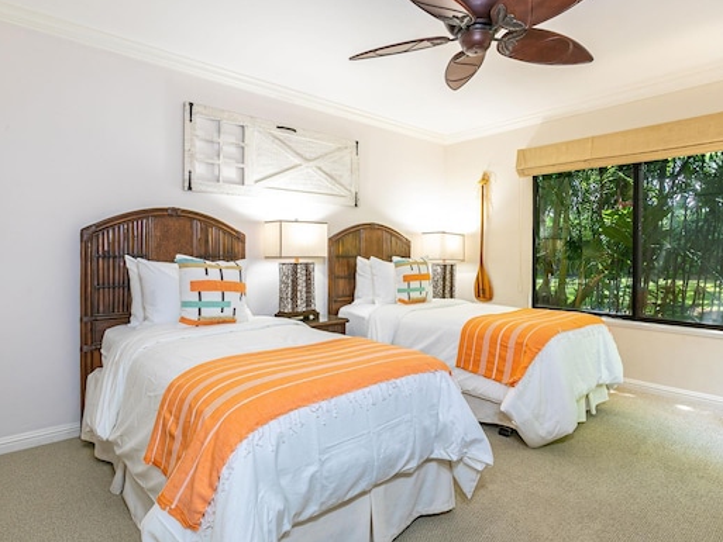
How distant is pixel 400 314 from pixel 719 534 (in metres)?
2.30

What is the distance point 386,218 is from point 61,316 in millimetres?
2969

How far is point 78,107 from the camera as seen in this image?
2997 mm

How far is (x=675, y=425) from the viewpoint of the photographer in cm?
295

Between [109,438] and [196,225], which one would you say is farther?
[196,225]

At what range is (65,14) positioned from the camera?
2.82 meters

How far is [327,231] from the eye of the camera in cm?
406

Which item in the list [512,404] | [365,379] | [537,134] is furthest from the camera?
[537,134]

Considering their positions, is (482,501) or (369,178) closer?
(482,501)

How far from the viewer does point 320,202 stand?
421 cm

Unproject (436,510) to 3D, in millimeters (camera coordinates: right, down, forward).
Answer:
(346, 1099, 2001)

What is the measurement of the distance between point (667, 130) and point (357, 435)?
3.60 m

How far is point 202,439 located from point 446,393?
102cm

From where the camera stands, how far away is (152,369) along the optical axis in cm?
196

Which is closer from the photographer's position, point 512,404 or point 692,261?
point 512,404

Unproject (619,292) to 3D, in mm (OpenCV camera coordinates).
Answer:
(2415, 198, 3953)

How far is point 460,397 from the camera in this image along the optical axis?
77.2 inches

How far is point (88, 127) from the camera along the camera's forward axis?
303 centimetres

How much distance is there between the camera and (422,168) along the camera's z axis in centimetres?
509

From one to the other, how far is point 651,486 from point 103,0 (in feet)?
13.2

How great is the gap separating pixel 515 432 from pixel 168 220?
283 cm

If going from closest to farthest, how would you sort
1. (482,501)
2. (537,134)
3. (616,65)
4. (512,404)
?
(482,501) < (512,404) < (616,65) < (537,134)

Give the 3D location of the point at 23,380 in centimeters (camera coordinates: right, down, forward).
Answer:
(-207, 68, 288)
